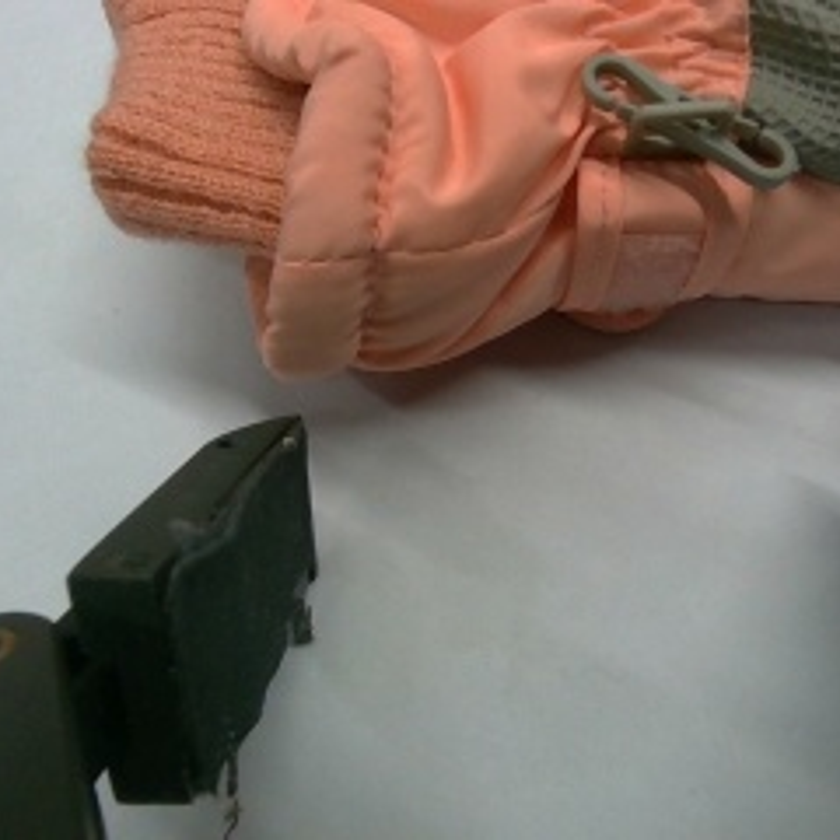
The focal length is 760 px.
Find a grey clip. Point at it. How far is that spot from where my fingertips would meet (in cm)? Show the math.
Where the fingertips would meet: at (590, 463), depth: about 11.2 cm
Grey clip: at (687, 120), depth: about 9.3 cm
Ahead = object depth - fingertip depth = 9.3 - 11.2 = -1.9 cm
Right of the fingertips: about 1.0 cm
Down from the fingertips: about -4.3 cm
Total distance = sqrt(ahead^2 + right^2 + down^2) = sqrt((-1.9)^2 + 1.0^2 + (-4.3)^2) = 4.8 cm
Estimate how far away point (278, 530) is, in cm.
8.1
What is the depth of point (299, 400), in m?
0.12
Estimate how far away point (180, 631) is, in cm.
6.0
